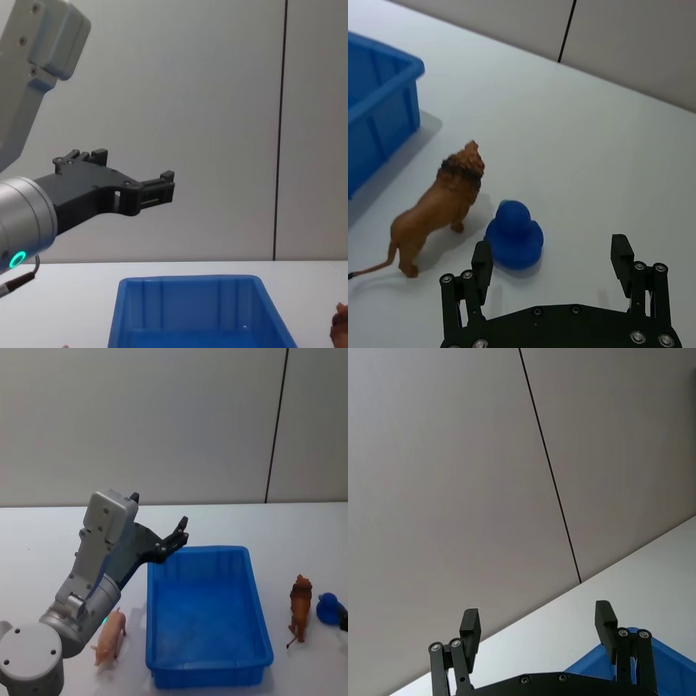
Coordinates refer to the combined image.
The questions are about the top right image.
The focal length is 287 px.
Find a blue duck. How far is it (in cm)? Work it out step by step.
Position in the image: (514, 235)
Edges: (502, 265), (529, 211)
Size in pixels = sqrt((529 - 502)**2 + (265 - 211)**2) = 60 px
Actual size ~ 4.8 cm
Distance from the camera = focal length * actual size / size in pixels = 287 * 4.8 / 60 = 23.0 cm
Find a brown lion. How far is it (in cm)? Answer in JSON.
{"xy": [441, 209], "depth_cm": 20.3}
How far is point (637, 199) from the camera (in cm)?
30.9
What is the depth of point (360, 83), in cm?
29.2
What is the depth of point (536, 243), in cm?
23.1
